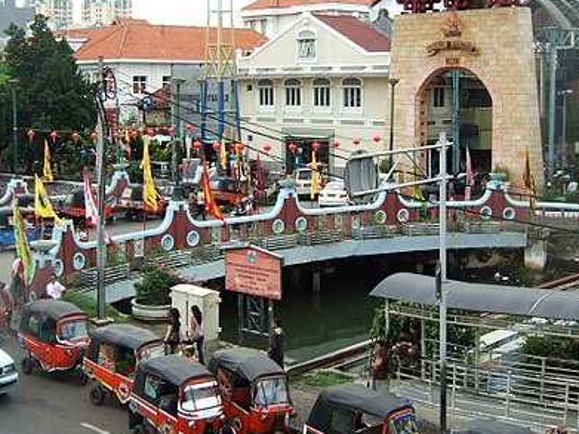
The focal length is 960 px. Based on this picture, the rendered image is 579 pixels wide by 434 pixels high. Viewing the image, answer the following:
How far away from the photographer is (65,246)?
26232 mm

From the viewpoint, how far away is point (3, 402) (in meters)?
18.7

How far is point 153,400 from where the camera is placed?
1623 cm

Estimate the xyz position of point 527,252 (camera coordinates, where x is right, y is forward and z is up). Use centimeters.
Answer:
(919, 3701, -136)

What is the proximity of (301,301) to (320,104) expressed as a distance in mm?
25068

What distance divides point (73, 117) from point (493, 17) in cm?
2154

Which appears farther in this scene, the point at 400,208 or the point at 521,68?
the point at 521,68

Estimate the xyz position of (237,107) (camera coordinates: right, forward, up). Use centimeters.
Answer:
(-305, 5621, 645)

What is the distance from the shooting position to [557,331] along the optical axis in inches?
664

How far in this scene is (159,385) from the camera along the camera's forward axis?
1619 cm

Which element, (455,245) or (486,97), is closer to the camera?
(455,245)

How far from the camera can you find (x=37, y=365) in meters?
20.6

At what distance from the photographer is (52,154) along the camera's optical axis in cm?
4864

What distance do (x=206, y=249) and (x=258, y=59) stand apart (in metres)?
33.4

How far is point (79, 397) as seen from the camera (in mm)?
19222

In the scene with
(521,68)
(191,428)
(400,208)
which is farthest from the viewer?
(521,68)

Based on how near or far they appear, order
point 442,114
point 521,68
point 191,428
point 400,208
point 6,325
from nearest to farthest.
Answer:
point 191,428, point 6,325, point 400,208, point 521,68, point 442,114

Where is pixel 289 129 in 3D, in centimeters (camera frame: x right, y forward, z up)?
(0, 5990, 548)

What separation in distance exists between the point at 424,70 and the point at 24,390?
1305 inches

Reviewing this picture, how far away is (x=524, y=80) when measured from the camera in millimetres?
45171

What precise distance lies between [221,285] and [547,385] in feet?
53.8

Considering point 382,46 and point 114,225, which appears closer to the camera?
point 114,225

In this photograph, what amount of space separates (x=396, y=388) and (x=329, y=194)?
25726 millimetres
